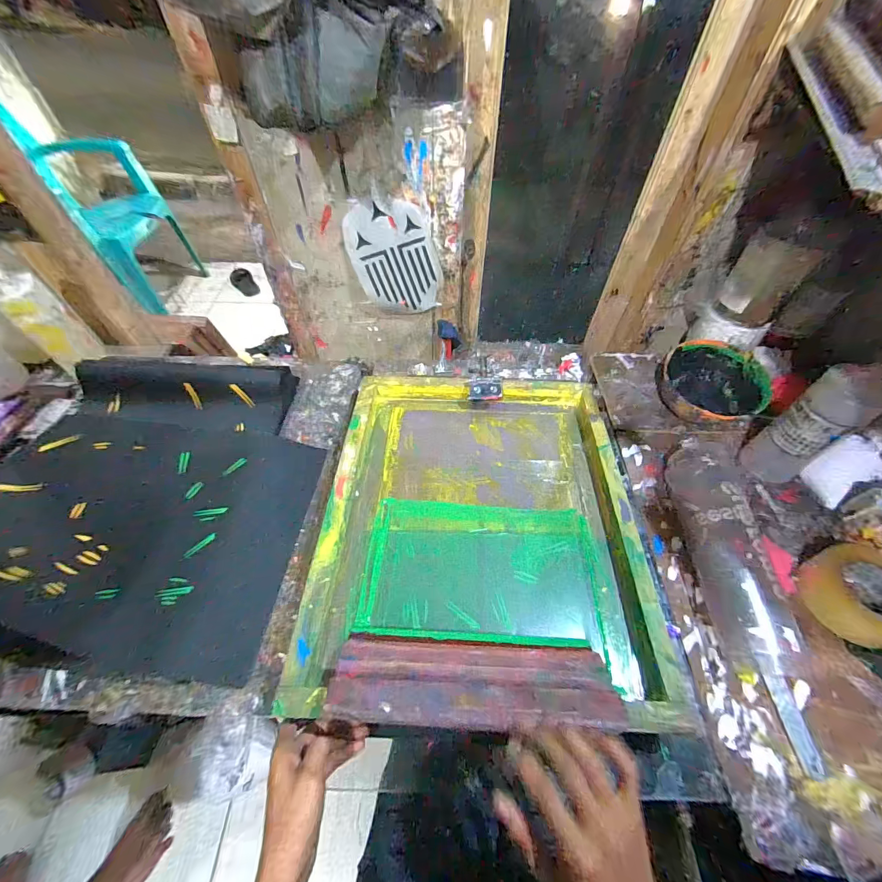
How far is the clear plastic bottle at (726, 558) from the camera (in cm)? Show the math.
Endpoints: (693, 438), (782, 673)
Actual size ≈ 37.0 cm
Apparent size = sqrt((782 - 693)^2 + (673 - 438)^2) = 251 px
Focal length ≈ 370 px
Depth = focal length * actual size / apparent size = 370 * 37.0 / 251 = 54.5 cm
